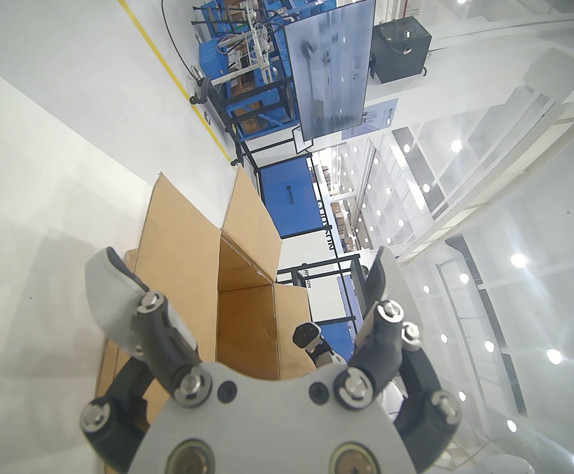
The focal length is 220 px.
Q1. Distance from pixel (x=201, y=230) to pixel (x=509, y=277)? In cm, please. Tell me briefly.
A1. ~559 cm

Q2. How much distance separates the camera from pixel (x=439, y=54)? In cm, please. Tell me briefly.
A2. I'd estimate 299 cm.

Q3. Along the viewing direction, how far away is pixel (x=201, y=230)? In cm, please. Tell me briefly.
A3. Its depth is about 24 cm.

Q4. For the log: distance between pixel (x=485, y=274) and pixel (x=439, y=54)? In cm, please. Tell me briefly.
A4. Just about 401 cm.

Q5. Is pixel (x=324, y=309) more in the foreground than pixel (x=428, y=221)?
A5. Yes.

